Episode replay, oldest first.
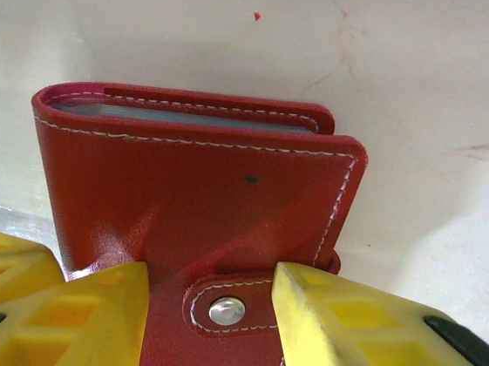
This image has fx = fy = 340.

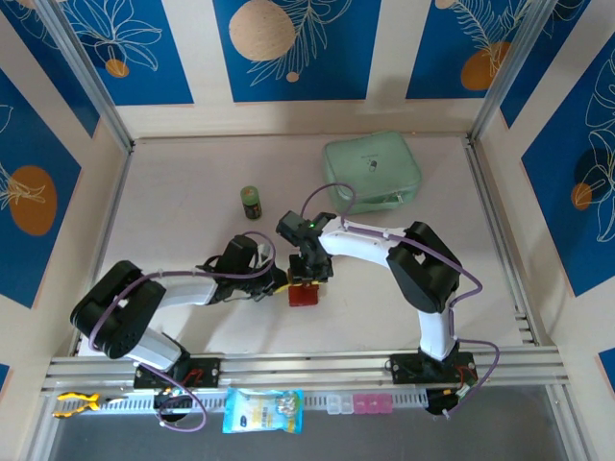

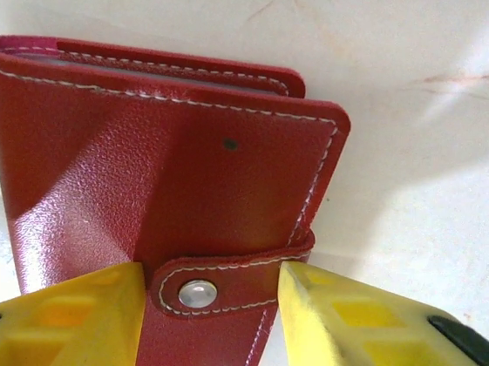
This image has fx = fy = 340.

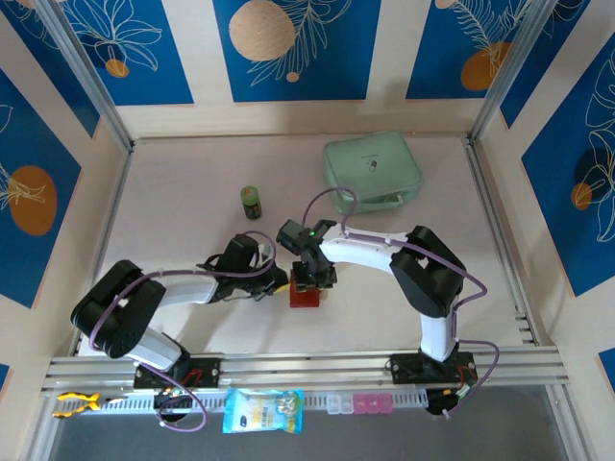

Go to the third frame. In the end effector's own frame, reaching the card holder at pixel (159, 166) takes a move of 0.01 m to the left, 0.04 m up and 0.00 m back.
